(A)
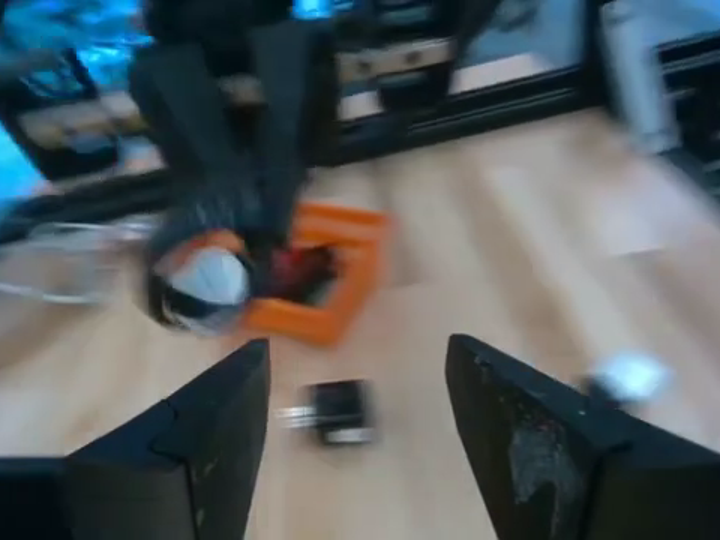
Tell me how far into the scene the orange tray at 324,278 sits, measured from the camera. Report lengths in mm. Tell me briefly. Estimated at 405 millimeters.
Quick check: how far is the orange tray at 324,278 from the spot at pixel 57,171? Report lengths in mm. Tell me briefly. Around 237 millimeters.
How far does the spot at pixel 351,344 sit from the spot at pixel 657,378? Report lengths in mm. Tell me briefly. Looks like 192 millimeters.
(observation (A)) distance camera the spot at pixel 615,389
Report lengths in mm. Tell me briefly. Around 277 millimeters.
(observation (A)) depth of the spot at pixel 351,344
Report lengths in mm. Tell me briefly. Roughly 367 millimeters from the viewpoint.
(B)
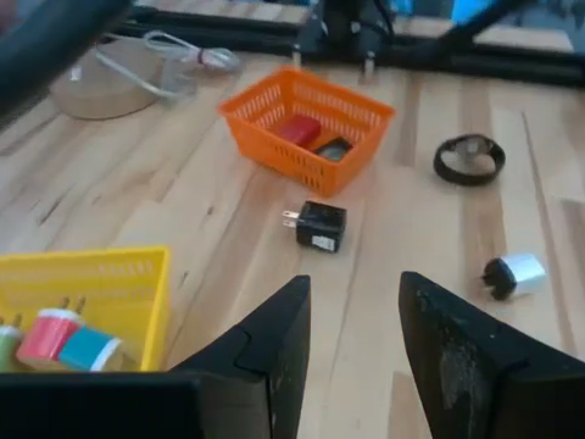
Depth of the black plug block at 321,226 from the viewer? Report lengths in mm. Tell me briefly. Depth: 333 millimeters.
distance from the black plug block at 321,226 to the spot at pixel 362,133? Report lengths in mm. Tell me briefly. It comes to 153 millimeters.
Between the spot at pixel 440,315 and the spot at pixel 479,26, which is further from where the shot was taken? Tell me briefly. The spot at pixel 479,26 is more distant.
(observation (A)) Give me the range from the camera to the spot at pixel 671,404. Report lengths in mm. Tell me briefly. It's about 295 millimeters away.
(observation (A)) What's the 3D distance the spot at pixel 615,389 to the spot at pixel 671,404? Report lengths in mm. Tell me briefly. About 46 millimeters, straight-line.
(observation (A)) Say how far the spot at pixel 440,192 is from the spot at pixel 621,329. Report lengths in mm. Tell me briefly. Somewhere around 216 millimeters.
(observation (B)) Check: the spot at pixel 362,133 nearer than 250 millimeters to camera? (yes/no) no
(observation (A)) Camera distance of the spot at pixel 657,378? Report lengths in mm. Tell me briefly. Approximately 281 millimeters.
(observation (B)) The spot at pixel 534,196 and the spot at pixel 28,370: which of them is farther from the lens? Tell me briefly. The more distant is the spot at pixel 534,196.
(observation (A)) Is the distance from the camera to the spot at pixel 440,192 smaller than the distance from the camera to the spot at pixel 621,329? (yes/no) no
